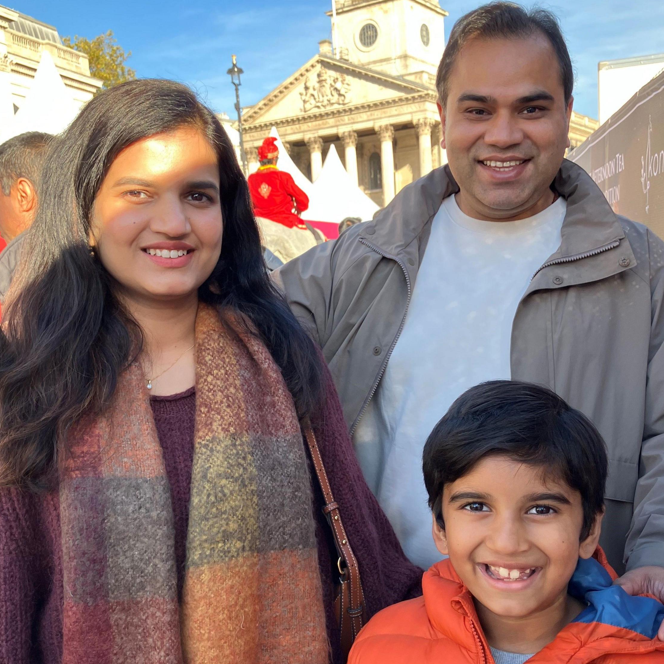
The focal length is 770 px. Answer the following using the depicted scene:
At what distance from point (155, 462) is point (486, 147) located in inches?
53.5

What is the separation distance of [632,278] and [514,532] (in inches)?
37.2

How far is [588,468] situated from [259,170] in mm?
5661

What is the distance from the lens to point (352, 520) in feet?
6.03

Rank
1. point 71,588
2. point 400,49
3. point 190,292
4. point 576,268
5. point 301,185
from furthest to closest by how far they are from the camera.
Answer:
point 400,49, point 301,185, point 576,268, point 190,292, point 71,588

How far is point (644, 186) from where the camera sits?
5180 mm

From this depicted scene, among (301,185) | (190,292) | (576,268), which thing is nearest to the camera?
(190,292)

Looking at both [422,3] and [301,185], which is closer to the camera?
[301,185]

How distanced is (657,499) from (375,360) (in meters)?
0.86

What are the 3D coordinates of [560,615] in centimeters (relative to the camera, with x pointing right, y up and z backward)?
(47, -58, -157)

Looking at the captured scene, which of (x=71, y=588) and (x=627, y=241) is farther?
(x=627, y=241)

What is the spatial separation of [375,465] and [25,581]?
43.1 inches

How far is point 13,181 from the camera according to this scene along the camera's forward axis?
3.81 meters

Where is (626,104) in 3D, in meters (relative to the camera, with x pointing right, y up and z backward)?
(2.14, 1.65, -5.59)

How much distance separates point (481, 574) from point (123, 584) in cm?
71

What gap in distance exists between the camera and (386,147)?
170 ft

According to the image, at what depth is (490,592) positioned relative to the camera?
1521 millimetres

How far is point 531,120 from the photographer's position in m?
2.28

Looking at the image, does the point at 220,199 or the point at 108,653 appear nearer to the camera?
the point at 108,653

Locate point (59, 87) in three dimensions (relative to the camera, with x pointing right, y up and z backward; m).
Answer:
(-2.78, 2.50, -7.98)

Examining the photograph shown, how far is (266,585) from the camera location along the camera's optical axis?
1638 mm

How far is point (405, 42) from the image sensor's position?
205ft

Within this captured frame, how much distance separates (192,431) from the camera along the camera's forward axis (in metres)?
1.70
